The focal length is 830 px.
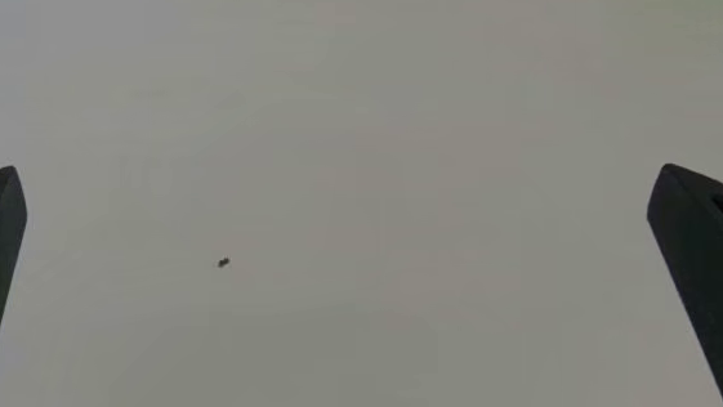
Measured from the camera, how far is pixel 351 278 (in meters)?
0.248

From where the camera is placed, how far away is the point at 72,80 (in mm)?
335

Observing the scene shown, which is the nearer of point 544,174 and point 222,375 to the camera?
point 222,375

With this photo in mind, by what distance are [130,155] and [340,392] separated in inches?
5.09

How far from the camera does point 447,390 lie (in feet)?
0.713

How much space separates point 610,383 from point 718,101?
0.146 meters

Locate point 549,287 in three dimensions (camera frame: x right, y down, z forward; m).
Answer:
(0.054, 0.025, 0.246)

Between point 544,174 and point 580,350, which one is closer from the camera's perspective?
point 580,350

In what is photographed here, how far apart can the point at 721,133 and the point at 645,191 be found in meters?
0.046

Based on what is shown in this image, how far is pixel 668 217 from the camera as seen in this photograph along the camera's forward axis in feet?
0.396

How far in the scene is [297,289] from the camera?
245 millimetres

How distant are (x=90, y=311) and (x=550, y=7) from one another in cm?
24.4

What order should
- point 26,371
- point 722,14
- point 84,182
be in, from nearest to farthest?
point 26,371
point 84,182
point 722,14

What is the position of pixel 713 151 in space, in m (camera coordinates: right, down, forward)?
(0.119, -0.017, 0.296)

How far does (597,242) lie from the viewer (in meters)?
0.260

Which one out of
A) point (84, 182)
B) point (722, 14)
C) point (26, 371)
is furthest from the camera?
point (722, 14)

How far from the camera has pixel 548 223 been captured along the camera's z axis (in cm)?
26.8

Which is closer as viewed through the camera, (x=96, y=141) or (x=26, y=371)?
(x=26, y=371)

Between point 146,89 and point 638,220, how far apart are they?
0.190 m

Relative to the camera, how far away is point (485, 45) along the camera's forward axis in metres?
0.352

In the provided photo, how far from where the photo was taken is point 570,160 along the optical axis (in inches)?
11.52

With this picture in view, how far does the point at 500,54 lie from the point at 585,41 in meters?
0.036

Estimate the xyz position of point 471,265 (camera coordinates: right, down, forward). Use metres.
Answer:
(0.032, 0.019, 0.253)
